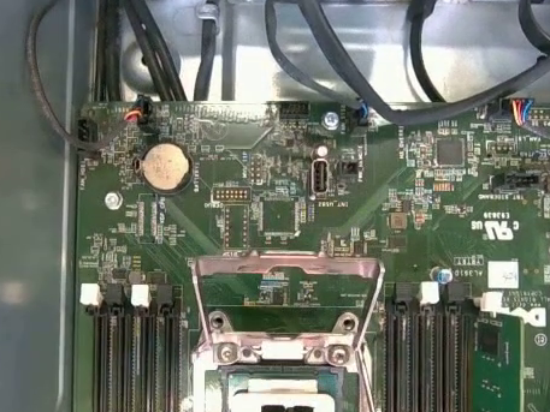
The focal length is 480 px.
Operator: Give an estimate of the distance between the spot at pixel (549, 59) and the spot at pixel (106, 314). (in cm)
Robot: 20.9cm
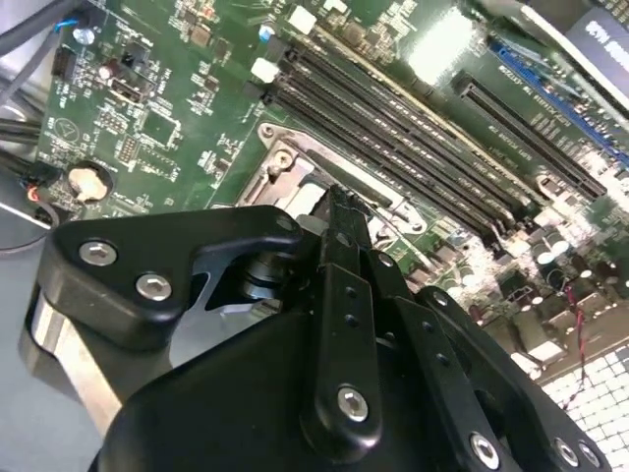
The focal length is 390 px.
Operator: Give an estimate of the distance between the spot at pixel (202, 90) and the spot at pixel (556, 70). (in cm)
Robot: 13.9cm
